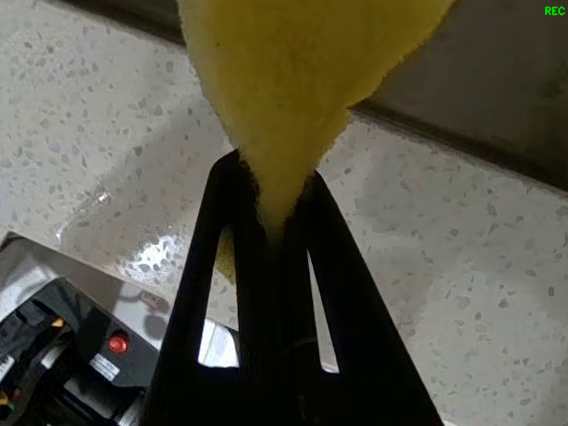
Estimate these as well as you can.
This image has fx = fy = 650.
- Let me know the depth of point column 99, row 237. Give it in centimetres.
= 27.9
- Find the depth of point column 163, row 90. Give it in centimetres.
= 26.9
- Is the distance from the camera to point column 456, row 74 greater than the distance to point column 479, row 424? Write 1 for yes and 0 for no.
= 1
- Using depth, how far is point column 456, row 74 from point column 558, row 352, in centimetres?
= 23.8
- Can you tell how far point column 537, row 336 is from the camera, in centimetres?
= 27.3
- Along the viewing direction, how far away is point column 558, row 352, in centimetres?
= 27.3
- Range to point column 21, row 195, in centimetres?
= 27.9
